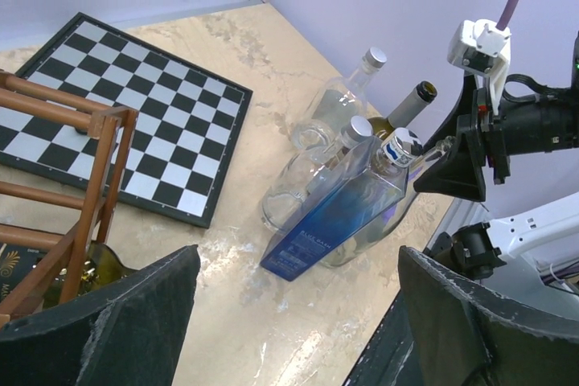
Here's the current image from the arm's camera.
The straight-line distance between the gripper tips and the wine bottle at <2, 261> is 30 cm.
